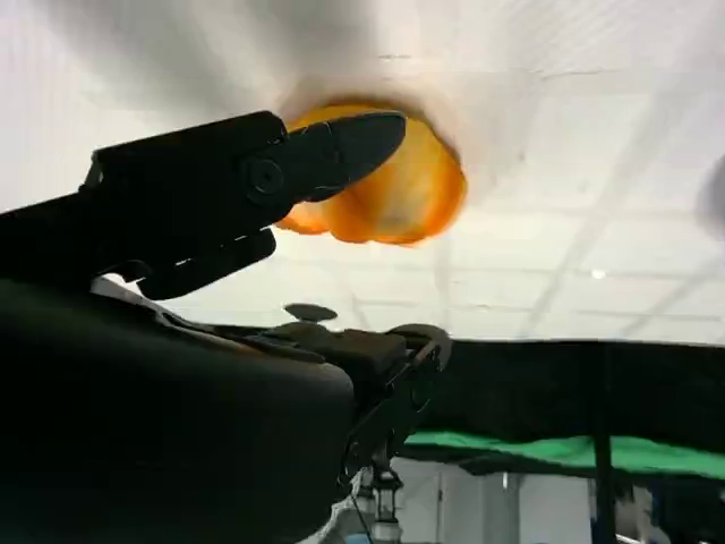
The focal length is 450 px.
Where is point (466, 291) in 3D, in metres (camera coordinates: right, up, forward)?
(0.088, -0.013, 0.380)

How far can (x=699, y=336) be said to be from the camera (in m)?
0.422

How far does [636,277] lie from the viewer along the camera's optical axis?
31.3 centimetres

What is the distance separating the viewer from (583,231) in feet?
0.866

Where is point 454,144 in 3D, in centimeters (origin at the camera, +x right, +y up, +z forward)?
(4.2, 6.1, 20.4)

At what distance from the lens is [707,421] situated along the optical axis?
67.7 cm

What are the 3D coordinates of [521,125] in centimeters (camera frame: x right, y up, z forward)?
(6.7, 6.4, 18.8)

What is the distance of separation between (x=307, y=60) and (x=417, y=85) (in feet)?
0.144

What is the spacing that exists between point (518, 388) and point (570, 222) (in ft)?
1.708

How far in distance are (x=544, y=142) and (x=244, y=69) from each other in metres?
0.132

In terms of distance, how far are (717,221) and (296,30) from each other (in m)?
0.235

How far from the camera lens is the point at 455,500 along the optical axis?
1.327 metres

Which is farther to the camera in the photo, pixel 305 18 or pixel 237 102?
pixel 237 102

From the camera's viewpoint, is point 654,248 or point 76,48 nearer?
point 76,48

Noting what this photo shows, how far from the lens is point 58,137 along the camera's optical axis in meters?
0.239

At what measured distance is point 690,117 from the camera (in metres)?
0.173

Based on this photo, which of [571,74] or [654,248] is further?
[654,248]

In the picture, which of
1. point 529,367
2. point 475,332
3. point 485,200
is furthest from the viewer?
point 529,367

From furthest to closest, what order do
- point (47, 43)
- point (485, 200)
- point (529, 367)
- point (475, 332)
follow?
1. point (529, 367)
2. point (475, 332)
3. point (485, 200)
4. point (47, 43)

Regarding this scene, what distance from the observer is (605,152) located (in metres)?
0.198

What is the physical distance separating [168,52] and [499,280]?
0.271 meters

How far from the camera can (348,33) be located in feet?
0.514

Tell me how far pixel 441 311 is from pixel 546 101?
281 mm
